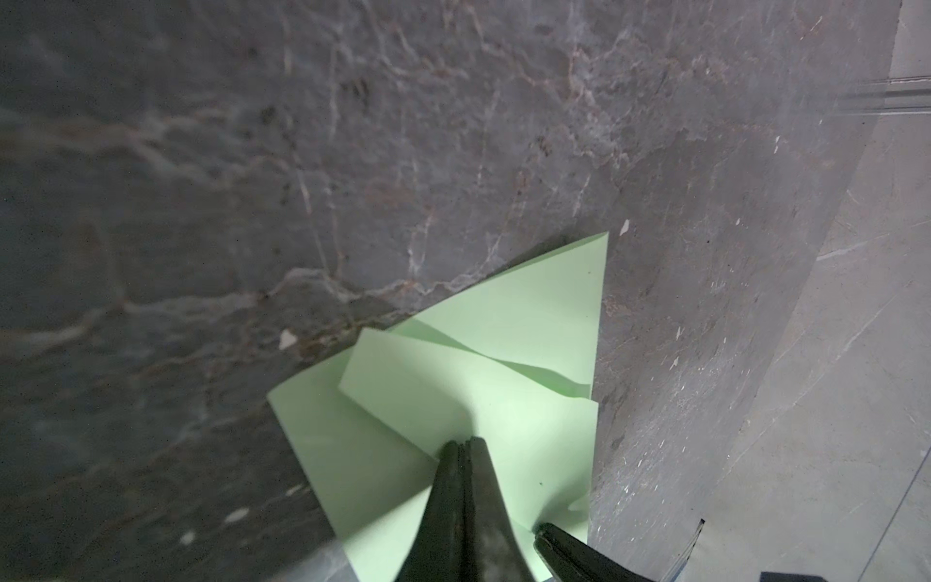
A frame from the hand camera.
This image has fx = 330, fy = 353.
Along the hand's own axes, what displacement gets it to the pale green paper plane @ (519, 326)?
1.7 centimeters right; 3.2 centimeters up; 1.8 centimeters forward
